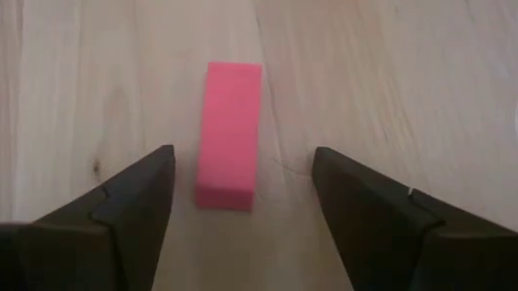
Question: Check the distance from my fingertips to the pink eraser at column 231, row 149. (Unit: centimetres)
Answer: roughly 1.3 centimetres

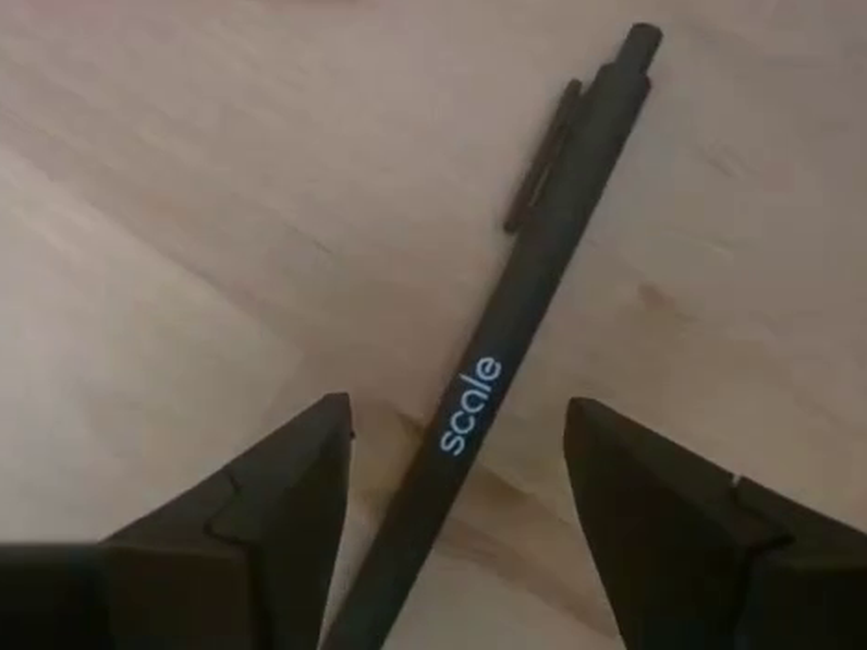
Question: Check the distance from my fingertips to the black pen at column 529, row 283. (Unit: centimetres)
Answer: roughly 2.7 centimetres

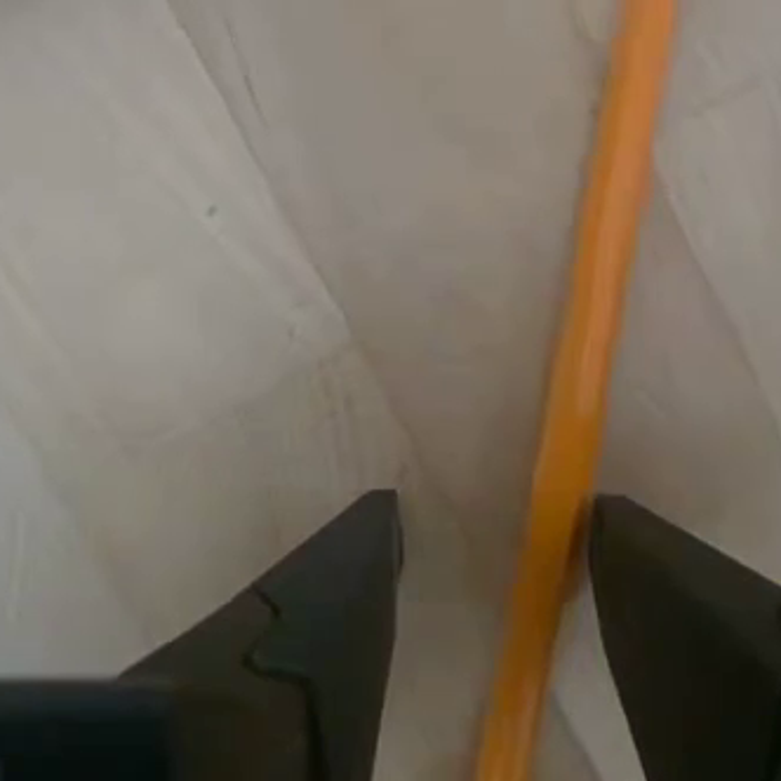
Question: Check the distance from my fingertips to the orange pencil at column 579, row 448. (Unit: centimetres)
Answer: roughly 2.1 centimetres

